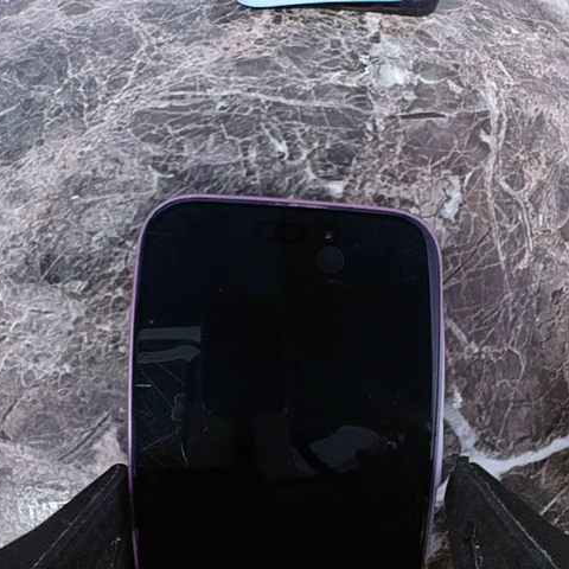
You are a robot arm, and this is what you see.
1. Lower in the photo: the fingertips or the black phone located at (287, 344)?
the fingertips
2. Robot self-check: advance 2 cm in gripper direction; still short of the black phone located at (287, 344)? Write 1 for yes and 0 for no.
0
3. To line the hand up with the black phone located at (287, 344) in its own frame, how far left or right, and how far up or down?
left 0.2 cm and up 3.9 cm
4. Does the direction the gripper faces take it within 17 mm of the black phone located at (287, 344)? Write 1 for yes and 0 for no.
0
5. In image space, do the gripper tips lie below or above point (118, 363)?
below
